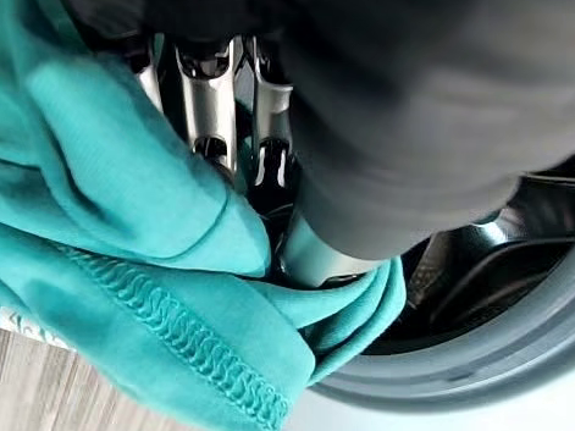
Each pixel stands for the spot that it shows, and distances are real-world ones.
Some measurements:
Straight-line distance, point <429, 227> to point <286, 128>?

1.8 in

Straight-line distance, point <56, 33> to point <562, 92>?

3.2 in

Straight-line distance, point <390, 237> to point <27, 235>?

2.9 in

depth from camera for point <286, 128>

4.0 in

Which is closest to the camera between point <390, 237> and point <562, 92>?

point <562, 92>

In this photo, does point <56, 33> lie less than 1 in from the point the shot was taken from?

no

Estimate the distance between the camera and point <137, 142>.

2.8 in

